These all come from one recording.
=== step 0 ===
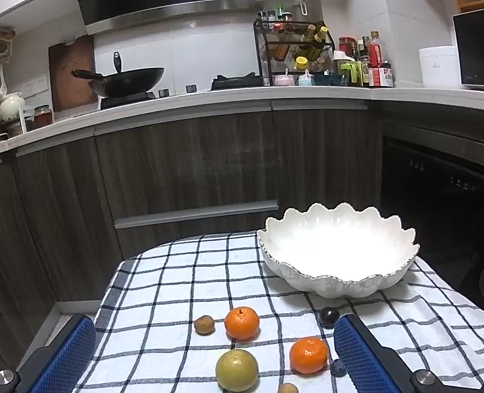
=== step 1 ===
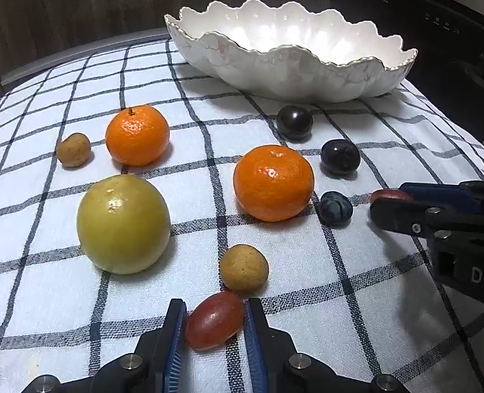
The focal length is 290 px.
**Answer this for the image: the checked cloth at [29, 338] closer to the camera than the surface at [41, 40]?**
Yes.

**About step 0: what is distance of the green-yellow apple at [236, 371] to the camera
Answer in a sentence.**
I'd estimate 257 millimeters.

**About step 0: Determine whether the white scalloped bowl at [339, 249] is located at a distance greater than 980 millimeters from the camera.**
No.

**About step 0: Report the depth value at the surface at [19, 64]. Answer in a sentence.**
Its depth is about 1149 millimeters.

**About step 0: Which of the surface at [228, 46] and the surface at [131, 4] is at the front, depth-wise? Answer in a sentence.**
The closer one is the surface at [131, 4].

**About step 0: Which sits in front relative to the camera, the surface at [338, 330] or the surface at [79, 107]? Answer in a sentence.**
I'd say the surface at [338, 330].

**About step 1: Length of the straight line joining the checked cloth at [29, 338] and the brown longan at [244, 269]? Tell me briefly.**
Estimated: 114 millimeters.

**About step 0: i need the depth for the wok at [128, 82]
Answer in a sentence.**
I'd estimate 1017 millimeters.

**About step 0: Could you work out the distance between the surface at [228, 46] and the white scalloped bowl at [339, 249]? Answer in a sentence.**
They're about 1208 millimeters apart.

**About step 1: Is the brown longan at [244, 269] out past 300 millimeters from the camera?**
No.

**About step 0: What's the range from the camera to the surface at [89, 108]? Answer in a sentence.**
I'd estimate 1310 millimeters.

